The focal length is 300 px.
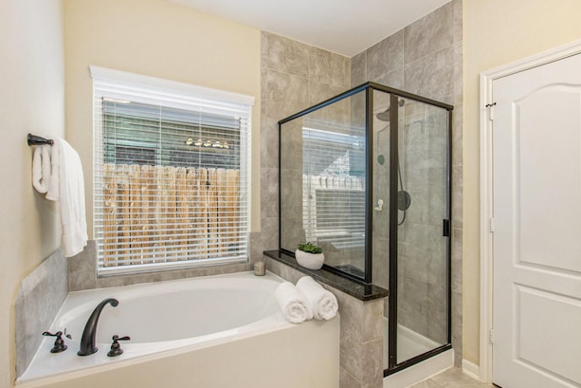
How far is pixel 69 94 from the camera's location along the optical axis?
6.56 ft

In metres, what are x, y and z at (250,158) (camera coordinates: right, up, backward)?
(-0.35, 0.31, -2.60)

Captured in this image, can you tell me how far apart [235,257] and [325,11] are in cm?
217

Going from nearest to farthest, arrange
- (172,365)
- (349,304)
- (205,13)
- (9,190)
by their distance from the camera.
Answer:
1. (9,190)
2. (172,365)
3. (349,304)
4. (205,13)

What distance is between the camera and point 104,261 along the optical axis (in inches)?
84.2

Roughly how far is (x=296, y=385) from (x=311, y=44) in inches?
111

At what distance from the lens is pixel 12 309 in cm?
112

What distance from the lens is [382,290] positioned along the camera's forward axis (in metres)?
1.71

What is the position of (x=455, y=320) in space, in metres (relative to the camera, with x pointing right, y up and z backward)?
(1.20, -0.92, -2.17)

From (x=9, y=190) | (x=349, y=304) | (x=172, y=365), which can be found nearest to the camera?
(x=9, y=190)

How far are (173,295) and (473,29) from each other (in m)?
2.86

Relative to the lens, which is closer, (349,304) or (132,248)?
(349,304)

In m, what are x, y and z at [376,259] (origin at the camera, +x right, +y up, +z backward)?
(0.54, -0.41, -1.86)

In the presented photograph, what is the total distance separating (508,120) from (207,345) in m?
2.19

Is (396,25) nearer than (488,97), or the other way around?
(488,97)

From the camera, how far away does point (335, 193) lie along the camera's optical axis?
214 cm

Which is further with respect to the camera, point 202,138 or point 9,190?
point 202,138

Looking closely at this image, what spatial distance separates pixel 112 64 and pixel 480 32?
8.50 ft

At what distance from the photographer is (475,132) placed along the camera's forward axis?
6.74 feet

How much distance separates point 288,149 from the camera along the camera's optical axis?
8.61 ft

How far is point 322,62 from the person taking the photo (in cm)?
299

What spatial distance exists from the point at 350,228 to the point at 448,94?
4.21ft

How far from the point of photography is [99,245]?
2.11 m
